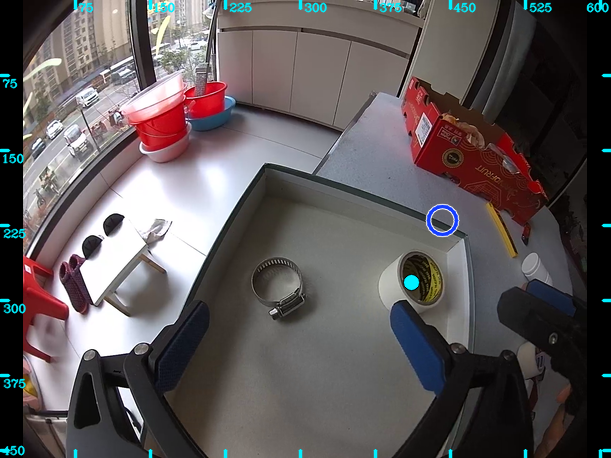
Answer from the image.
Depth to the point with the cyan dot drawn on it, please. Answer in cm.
16.5 centimetres
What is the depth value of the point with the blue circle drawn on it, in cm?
21.9 centimetres
